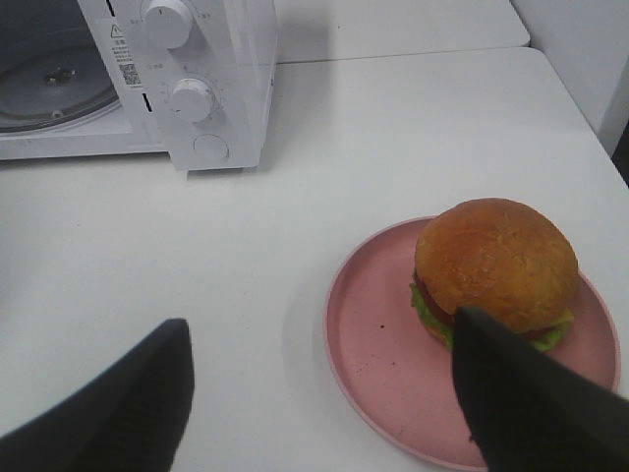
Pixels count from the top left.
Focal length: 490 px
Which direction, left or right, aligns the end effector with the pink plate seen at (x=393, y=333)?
Right, that's it.

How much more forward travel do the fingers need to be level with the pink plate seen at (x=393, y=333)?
I'd say 23.0 centimetres.

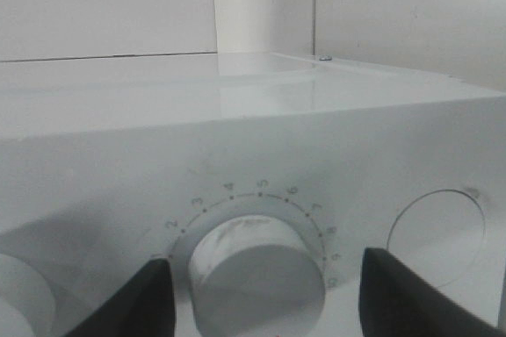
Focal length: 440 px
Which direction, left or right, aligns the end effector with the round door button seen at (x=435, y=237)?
Right, that's it.

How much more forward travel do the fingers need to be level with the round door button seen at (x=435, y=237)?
I'd say 2.2 centimetres.

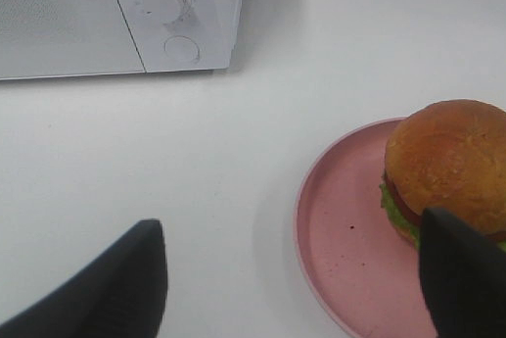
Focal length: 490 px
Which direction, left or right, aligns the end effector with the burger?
Right, that's it.

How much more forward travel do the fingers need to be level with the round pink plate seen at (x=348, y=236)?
I'd say 23.0 centimetres.

